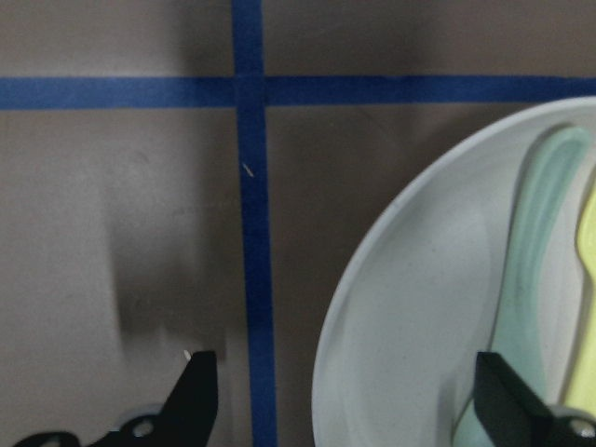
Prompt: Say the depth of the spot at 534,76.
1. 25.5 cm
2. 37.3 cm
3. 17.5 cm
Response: 3.

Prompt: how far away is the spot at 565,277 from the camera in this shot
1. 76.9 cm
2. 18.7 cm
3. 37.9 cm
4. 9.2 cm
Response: 2.

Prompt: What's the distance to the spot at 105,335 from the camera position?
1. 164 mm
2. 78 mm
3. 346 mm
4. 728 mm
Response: 1.

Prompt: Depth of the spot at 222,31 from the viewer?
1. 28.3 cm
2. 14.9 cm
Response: 2.

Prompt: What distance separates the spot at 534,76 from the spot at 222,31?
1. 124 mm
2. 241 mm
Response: 1.

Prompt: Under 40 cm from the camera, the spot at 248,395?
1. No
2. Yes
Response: 2.

